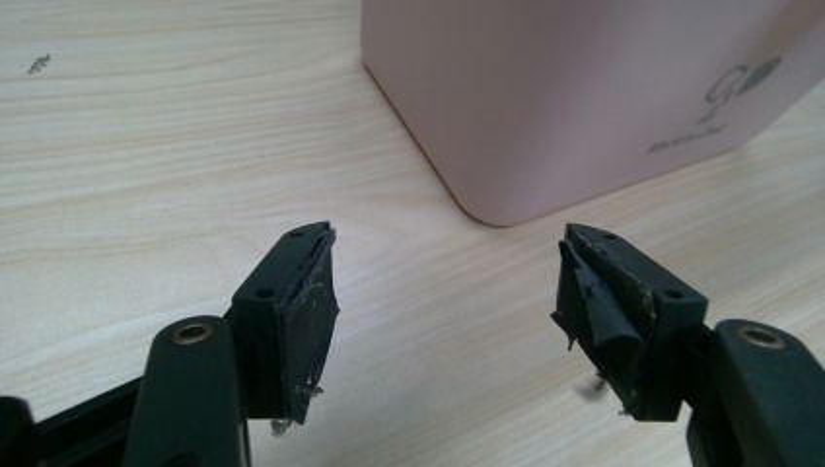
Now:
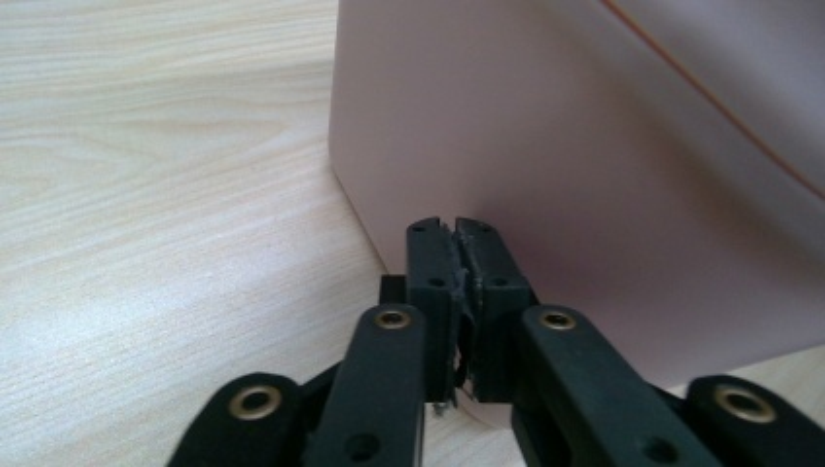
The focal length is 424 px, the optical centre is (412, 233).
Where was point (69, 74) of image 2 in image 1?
[310, 146]
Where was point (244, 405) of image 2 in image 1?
on the gripper
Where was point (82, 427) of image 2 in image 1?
out of view
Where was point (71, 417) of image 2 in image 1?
out of view
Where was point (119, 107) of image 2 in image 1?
[359, 180]
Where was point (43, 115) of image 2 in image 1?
[298, 189]
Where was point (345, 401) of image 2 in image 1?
on the gripper
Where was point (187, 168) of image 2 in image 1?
[433, 245]
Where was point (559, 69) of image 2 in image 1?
out of view
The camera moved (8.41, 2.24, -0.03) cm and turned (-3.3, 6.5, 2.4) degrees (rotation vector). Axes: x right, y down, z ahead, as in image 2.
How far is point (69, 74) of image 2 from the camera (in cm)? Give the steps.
In image 1: (310, 146)
Lens distortion: small
Corrected for the turn = (310, 146) rotated by (3.3, -6.5, -2.4) degrees = (251, 122)
Shift in x = 251 - 69 = 182 px
Pixels from centre = 251 - 412 = -161 px
Depth = (focal length · move right - pixels from centre · move ahead) / shift = (424 · 8.41 - (-161) · (-0.03)) / 182 = (3565.84 - 4.83) / 182 = 3561.01 / 182 = 19.6 cm
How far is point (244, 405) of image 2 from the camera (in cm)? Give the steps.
In image 1: it moves with the camera, so can't triangulate
Estimated depth ≈ 5.8 cm
